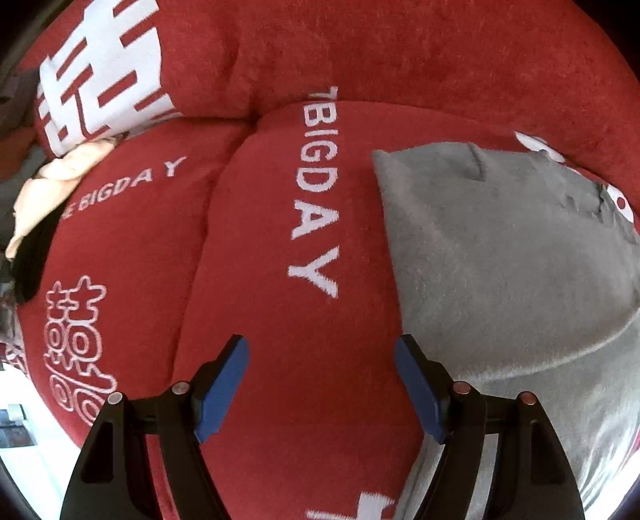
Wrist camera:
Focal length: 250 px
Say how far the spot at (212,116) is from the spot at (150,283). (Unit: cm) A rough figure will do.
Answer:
Straight line: 21 cm.
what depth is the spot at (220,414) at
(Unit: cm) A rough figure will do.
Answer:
The spot at (220,414) sits about 7 cm away.
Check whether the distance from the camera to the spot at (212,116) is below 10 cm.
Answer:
No
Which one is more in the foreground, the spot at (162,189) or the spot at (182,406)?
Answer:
Closer: the spot at (182,406)
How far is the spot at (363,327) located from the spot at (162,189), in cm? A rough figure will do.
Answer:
Around 25 cm.
